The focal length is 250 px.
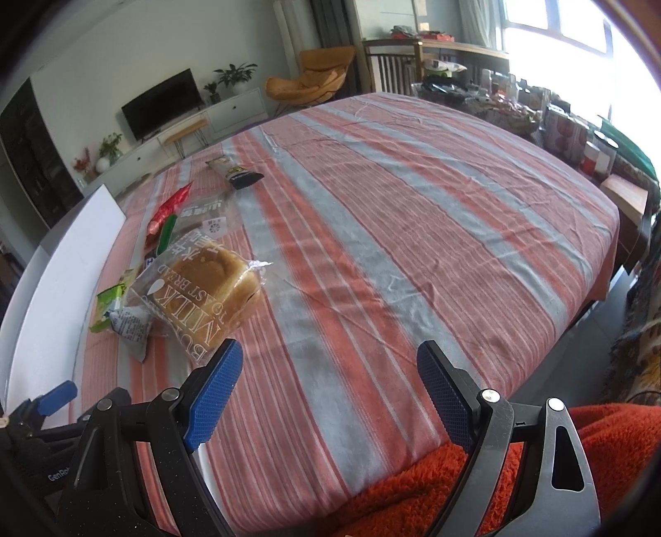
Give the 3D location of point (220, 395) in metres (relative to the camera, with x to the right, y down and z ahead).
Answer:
(-0.042, 0.049, 0.086)

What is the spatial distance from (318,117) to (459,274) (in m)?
0.50

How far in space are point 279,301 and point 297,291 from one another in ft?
0.05

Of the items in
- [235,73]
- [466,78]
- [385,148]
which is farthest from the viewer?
[235,73]

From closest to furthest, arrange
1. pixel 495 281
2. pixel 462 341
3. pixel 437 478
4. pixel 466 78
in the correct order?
pixel 437 478 < pixel 462 341 < pixel 495 281 < pixel 466 78

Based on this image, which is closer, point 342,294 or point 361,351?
point 361,351

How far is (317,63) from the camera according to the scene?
1.82 metres

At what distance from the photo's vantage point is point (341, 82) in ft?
5.24

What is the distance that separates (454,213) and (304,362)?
0.659 ft

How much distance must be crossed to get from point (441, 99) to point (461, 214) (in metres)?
0.68

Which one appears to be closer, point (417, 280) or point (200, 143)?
point (417, 280)

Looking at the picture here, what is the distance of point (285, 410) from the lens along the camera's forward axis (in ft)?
0.48

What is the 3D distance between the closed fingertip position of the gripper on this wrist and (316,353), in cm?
4.6

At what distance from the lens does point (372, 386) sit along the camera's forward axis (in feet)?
0.49

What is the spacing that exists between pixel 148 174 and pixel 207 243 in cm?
285.3

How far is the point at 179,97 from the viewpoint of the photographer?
1.89 meters

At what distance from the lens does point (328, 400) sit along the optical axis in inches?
5.80

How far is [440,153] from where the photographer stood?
1.037 feet

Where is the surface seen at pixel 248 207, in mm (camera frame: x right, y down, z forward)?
(-101, -84, 307)

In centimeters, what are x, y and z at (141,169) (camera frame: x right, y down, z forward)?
(-203.6, -113.8, 208.0)

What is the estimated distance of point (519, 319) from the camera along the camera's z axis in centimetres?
15.0

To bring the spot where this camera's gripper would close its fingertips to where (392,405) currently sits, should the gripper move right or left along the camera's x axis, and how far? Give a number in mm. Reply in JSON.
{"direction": "right", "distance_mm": 39}

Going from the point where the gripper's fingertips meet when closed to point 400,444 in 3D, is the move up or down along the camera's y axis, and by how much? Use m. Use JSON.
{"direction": "down", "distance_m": 0.065}

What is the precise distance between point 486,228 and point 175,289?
10.87 inches

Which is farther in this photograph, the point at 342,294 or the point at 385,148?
the point at 385,148

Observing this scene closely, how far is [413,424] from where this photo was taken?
0.13 meters

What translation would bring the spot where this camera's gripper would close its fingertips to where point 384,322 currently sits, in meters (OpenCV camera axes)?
(0.039, -0.001, 0.046)
